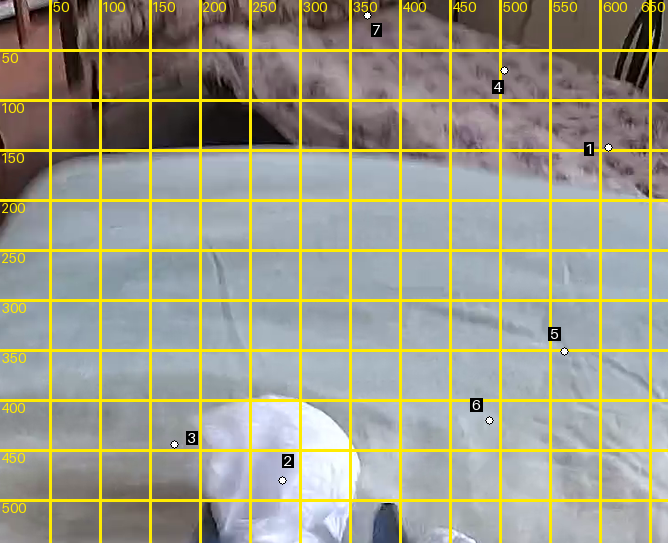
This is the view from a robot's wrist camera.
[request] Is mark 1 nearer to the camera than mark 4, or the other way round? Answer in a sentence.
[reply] Of the two, mark 4 and mark 1, the one nearest the camera is mark 1.
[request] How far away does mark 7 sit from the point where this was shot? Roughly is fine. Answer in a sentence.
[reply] Mark 7 appears at a camera distance of 136 cm.
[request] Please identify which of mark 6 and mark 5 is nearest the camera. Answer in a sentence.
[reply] Between mark 6 and mark 5, the one more in the foreground is mark 6.
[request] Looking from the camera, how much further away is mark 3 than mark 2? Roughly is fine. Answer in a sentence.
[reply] How much farther mark 3 is than mark 2 from the camera: 3 cm.
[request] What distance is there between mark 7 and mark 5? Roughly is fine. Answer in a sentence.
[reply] In the real scene, mark 7 and mark 5 are separated by 137 cm, point to point.
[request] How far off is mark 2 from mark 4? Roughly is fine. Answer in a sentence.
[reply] The actual distance between mark 4 and mark 2 is close to 121 cm.
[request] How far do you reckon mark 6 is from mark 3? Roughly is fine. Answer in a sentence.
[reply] Mark 3 lies at a distance from mark 6 of about 9 cm.
